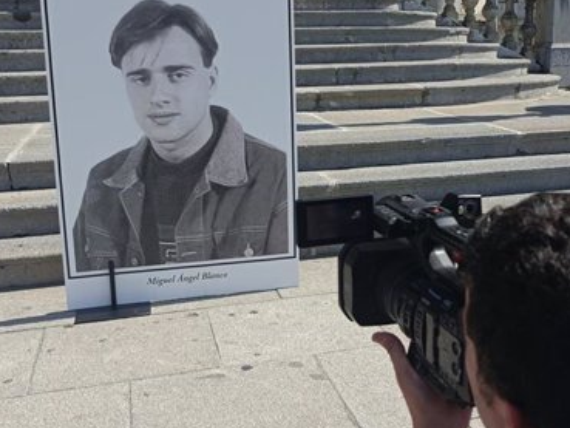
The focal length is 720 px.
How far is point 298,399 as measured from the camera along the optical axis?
2798mm

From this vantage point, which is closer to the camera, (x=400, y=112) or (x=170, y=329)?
(x=170, y=329)

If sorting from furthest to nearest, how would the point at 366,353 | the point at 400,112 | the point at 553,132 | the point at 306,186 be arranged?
the point at 400,112, the point at 553,132, the point at 306,186, the point at 366,353

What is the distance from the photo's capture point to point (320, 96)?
21.7 ft

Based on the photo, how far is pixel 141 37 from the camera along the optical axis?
3272mm

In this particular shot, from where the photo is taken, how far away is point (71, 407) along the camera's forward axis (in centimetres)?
282

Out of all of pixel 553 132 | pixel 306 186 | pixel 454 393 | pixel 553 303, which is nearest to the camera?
pixel 553 303

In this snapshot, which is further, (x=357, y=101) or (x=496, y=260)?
(x=357, y=101)

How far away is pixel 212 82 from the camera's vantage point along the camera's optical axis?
3.41 metres

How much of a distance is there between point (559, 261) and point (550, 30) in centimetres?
879

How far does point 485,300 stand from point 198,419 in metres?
2.02

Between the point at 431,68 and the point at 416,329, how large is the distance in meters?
6.61

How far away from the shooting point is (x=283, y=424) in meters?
2.64

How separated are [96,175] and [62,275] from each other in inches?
38.7

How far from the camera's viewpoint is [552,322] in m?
0.77

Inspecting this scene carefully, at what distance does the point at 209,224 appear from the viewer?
3552 mm

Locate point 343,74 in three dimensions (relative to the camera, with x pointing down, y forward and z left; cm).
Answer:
(-137, 705, -58)

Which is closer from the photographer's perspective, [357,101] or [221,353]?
[221,353]

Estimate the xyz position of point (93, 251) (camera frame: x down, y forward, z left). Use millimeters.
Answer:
(171, 3507, 891)

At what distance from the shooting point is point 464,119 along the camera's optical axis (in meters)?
6.12

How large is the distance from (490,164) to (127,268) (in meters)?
2.80

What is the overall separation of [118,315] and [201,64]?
50.1 inches

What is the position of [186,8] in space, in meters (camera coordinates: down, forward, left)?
(-0.92, 3.28, 0.44)
